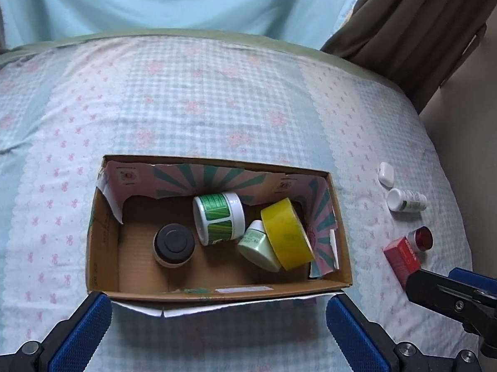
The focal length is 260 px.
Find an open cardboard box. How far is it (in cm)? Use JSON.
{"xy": [104, 254], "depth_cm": 28.6}
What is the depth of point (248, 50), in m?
0.555
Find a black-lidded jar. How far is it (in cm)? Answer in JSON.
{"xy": [174, 245], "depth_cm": 31.8}
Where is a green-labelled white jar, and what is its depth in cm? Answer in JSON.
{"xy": [218, 218], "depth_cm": 32.4}
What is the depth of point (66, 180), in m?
0.370
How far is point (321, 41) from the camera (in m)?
0.785
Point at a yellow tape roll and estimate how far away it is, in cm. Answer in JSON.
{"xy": [287, 233], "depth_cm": 30.6}
